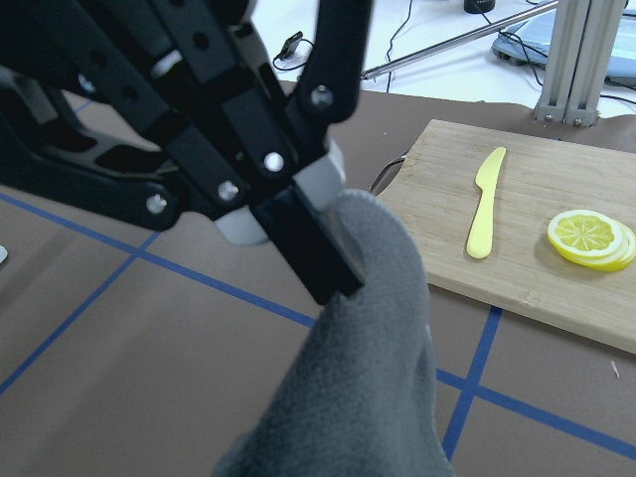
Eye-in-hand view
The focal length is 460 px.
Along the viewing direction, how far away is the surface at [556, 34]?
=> About 50.9 cm.
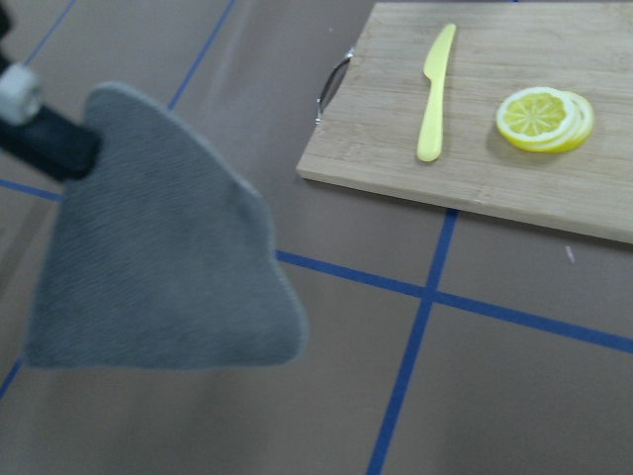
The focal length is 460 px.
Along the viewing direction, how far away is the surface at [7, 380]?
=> About 49.3 cm.
